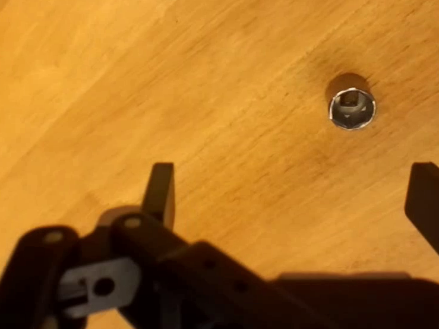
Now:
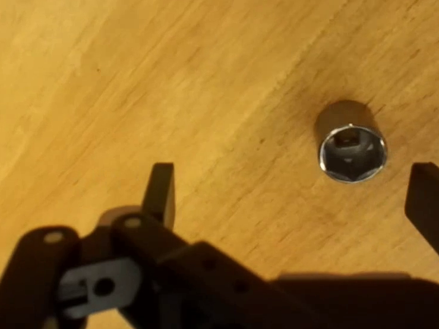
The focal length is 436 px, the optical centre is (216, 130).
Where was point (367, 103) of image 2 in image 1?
[366, 78]
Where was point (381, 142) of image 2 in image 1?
[372, 104]
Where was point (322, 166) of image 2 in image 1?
[329, 115]
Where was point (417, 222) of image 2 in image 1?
on the gripper
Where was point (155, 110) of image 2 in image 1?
[212, 58]
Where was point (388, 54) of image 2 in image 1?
[387, 45]
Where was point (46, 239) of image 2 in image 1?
on the gripper
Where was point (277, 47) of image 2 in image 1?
[311, 27]
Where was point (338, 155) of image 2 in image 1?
[340, 111]
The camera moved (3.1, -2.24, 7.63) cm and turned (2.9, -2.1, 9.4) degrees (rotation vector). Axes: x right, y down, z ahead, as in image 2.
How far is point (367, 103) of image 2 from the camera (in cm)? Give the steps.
In image 1: (366, 78)
Lens distortion: small
Corrected for the turn = (366, 78) rotated by (-2.9, 2.1, -9.4) degrees = (374, 74)
Disparity in y = 74 - 103 = -29 px
Pixels from centre = 74 - 130 = -56 px
Depth = (focal length · move down - pixels from centre · move ahead) / disparity = (436 · (-2.24) - (-56) · 7.63) / (-29) = (-976.64 - (-427.28)) / (-29) = -549.36 / (-29) = 18.9 cm
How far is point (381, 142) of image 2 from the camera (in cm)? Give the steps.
In image 1: (372, 104)
Lens distortion: small
Corrected for the turn = (372, 104) rotated by (-2.9, 2.1, -9.4) degrees = (385, 99)
Disparity in y = 99 - 142 = -43 px
Pixels from centre = 99 - 130 = -31 px
Depth = (focal length · move down - pixels from centre · move ahead) / disparity = (436 · (-2.24) - (-31) · 7.63) / (-43) = (-976.64 - (-236.53)) / (-43) = -740.11 / (-43) = 17.2 cm
